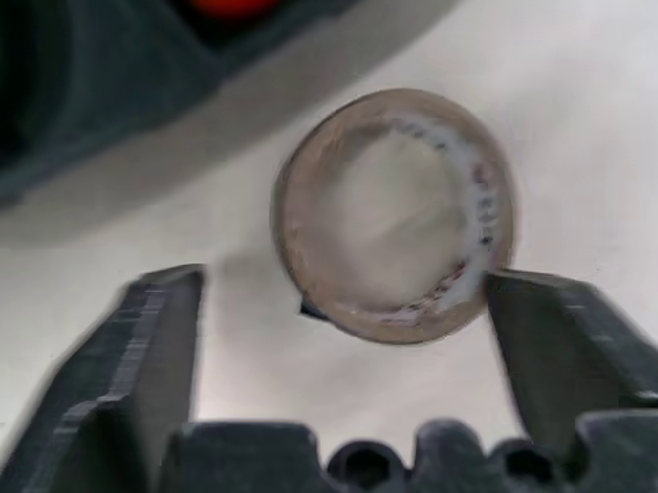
Who's farther from the camera here, pixel (224, 178) or pixel (117, 465)?
Pixel (224, 178).
Under 200 millimeters from the camera, pixel (207, 88)? (yes/no)
Yes.
Work out how far pixel (426, 291) is from the camera's viewpoint. No need to be exact.
About 122 millimeters.
What distance is pixel (303, 137) from the camera at? No need to be exact.
About 119 millimeters.
Give me the range from the camera to pixel (104, 423). No need to be exact.
About 60 millimeters.
What's the spatial distance between pixel (104, 423) and pixel (117, 465)? No need to be exact.
About 7 millimeters.
